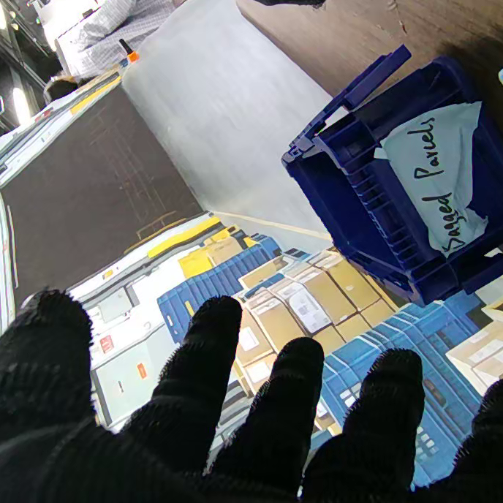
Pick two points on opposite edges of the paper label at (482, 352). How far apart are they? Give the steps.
Physical size ≈ 4.9 cm
Opposite edges: (471, 360), (502, 341)
Apparent size = √((502 − 471)² + (360 − 341)²) = 36 px
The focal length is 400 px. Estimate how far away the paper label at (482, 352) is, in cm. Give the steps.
Depth = focal length × physical size / apparent size = 400 × 4.9 / 36 = 54.4 cm
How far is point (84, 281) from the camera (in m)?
0.73
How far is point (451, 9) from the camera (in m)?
0.33
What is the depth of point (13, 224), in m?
0.88
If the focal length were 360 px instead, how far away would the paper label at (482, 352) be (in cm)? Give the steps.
Depth = focal length × physical size / apparent size = 360 × 4.9 / 36 = 49.0 cm
